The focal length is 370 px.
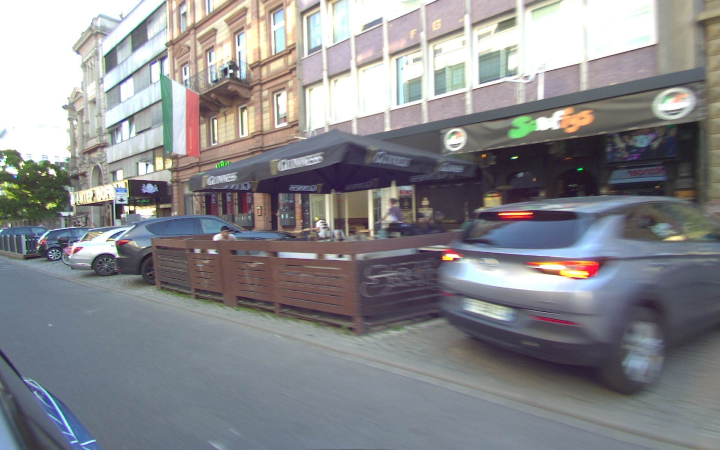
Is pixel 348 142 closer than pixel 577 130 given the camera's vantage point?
Yes

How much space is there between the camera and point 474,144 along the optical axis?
867 centimetres

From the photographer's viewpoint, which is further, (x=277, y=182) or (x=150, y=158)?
(x=150, y=158)

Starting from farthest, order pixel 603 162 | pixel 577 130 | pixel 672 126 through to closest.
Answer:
1. pixel 603 162
2. pixel 672 126
3. pixel 577 130

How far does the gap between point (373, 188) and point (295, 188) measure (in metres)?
1.92

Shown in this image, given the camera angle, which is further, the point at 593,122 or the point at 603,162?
the point at 603,162

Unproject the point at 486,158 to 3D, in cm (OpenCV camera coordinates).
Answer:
(377, -180, 1066)

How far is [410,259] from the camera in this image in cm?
497

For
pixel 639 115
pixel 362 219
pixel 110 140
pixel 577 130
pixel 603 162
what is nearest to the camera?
pixel 639 115

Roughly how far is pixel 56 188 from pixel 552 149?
2339 inches

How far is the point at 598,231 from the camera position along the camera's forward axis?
2.95 m

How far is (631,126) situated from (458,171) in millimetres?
3171

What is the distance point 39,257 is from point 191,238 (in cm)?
1348

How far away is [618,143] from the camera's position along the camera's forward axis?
8495mm

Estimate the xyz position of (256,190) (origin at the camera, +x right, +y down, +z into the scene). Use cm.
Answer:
(-217, -72, 829)

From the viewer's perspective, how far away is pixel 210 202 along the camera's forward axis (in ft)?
71.3

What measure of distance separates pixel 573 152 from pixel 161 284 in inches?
400

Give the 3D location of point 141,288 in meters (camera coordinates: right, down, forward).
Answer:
(-5.27, 1.56, 9.28)

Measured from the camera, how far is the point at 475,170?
758 centimetres

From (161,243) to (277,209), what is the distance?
10275 millimetres

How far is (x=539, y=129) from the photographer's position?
7.92 m

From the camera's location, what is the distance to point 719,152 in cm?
759

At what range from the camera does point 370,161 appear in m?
5.04
